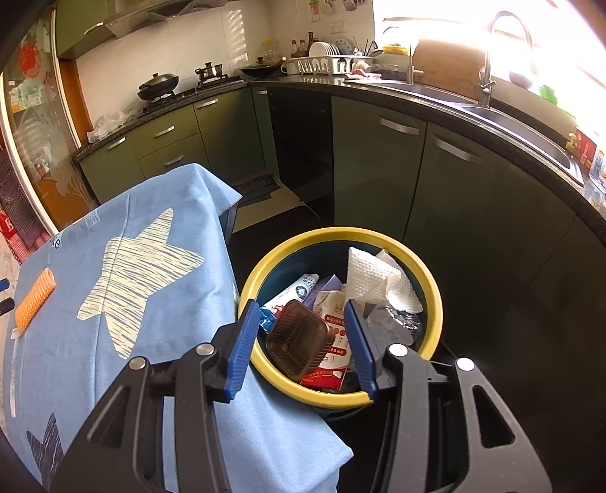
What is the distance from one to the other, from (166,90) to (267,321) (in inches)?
65.73

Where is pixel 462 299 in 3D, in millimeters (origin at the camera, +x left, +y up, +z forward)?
(-472, -148, 551)

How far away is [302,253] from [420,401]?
277 mm

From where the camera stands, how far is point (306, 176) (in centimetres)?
116.4

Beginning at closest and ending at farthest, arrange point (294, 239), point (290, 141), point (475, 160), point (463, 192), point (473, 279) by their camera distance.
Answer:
point (294, 239) < point (475, 160) < point (463, 192) < point (473, 279) < point (290, 141)

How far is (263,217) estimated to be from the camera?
1.395 metres

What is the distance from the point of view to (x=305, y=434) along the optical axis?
155 mm

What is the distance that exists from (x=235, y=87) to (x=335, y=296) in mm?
1487

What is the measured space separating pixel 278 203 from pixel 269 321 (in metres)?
1.288

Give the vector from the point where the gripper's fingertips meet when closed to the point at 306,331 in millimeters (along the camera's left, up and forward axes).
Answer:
(-5, -44, 91)

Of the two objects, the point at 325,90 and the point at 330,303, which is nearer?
the point at 330,303

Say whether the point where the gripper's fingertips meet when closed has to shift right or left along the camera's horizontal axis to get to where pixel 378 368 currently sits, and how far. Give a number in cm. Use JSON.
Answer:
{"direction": "right", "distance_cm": 2.6}

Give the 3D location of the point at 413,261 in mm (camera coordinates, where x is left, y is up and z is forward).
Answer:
(-141, -15, 268)

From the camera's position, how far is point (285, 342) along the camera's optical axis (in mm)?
235

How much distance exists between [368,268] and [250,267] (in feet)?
3.104

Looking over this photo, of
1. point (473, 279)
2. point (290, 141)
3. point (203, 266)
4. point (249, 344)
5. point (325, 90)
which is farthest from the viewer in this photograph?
point (290, 141)

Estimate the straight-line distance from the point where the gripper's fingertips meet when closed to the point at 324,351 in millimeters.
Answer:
106

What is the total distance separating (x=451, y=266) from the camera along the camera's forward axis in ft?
1.825

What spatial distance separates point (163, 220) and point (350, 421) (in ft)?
2.596

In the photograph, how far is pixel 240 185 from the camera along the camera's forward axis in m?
1.662

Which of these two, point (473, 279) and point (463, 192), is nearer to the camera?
point (463, 192)

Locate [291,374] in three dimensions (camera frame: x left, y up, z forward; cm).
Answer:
(0.9, -12.2, 20.4)

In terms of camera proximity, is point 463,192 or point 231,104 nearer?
point 463,192

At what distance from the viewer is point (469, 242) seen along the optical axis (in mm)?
469

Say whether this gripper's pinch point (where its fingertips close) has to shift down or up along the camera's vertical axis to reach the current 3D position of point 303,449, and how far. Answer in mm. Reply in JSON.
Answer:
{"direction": "down", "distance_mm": 126}

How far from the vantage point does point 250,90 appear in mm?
1232

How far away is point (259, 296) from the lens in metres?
0.280
